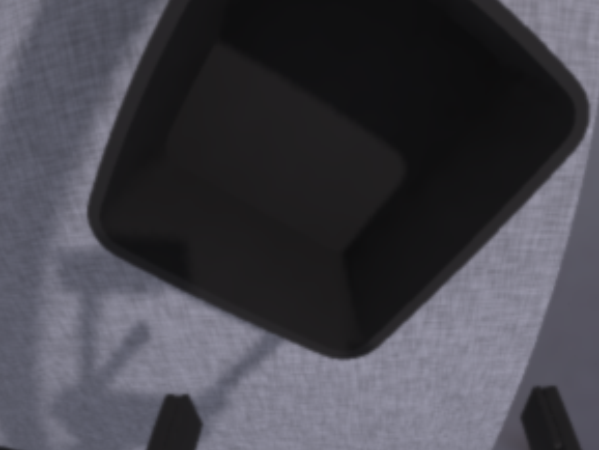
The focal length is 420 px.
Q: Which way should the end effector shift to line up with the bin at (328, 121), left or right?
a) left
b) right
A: a
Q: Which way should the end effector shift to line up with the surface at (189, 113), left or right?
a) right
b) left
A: b
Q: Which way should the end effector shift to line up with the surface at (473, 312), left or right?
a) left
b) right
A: b
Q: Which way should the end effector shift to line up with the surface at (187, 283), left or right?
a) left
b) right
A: a
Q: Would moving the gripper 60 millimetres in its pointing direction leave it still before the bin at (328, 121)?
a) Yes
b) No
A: a
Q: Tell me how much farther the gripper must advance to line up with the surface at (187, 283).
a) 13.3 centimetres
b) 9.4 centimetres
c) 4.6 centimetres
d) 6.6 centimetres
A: d
